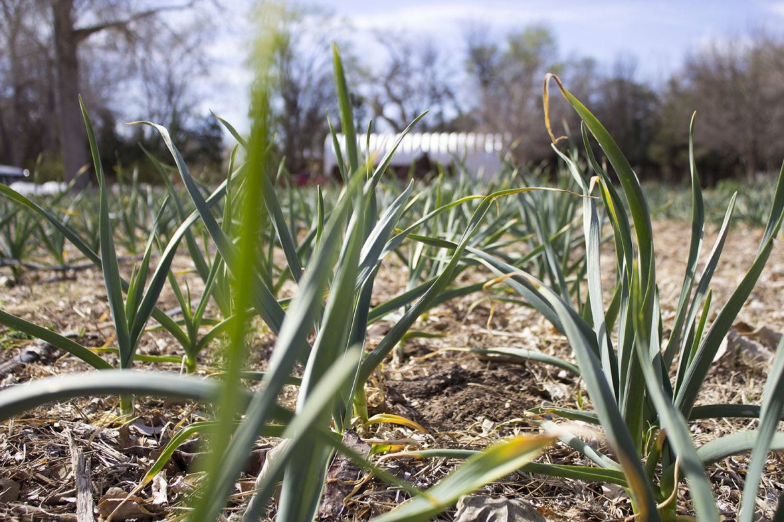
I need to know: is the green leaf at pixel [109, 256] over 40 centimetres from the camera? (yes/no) Yes
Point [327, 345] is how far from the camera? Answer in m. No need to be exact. 0.52 metres
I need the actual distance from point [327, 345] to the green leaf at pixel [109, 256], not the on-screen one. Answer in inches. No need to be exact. 12 inches
